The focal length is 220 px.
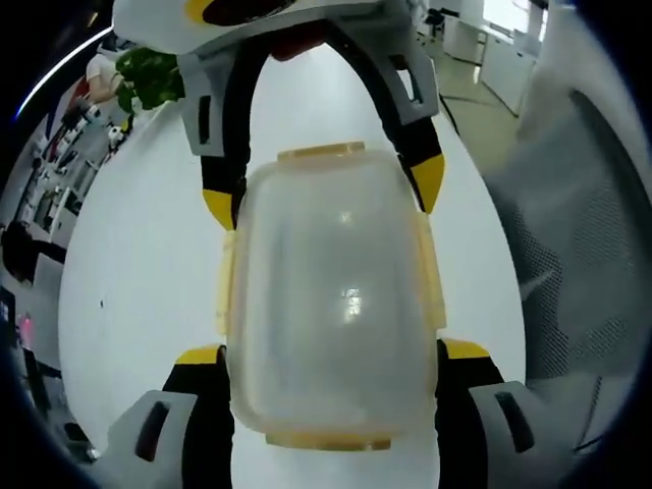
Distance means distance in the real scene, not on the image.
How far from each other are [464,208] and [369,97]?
0.23 m

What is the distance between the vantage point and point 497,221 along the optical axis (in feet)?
0.59

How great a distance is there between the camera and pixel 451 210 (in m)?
0.19

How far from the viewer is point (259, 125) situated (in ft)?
0.93

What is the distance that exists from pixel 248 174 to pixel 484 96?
8.583ft

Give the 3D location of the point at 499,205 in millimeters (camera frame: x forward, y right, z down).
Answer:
(199, 201, -48)

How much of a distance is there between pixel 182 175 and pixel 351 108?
27.9 centimetres

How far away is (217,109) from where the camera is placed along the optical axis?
7.2 cm

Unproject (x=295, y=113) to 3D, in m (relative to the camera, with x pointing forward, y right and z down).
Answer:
(0.282, -0.055, -0.199)

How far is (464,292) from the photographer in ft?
0.52

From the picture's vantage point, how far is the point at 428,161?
3.86 inches

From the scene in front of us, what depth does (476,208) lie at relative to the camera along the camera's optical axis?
0.19 metres

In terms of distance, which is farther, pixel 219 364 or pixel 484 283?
pixel 484 283

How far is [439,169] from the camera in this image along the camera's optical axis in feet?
0.33

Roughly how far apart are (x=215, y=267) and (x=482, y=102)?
2500mm

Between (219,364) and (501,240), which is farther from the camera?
(501,240)

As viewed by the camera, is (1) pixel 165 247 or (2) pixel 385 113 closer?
(2) pixel 385 113

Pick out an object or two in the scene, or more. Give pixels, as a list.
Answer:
- clear container (331, 306)
- white desk (132, 275)
